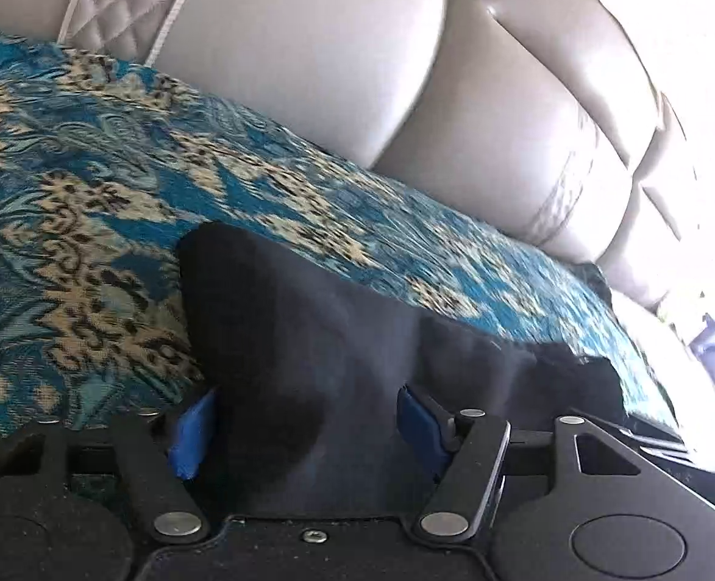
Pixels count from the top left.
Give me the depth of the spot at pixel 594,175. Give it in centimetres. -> 70.7
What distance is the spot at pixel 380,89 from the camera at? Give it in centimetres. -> 44.7
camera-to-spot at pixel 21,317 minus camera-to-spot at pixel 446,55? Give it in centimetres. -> -34.9
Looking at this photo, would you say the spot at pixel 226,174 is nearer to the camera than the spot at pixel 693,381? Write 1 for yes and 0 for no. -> 1
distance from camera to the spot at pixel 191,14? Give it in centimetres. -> 30.2
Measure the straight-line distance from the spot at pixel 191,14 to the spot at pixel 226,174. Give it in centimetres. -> 16.0
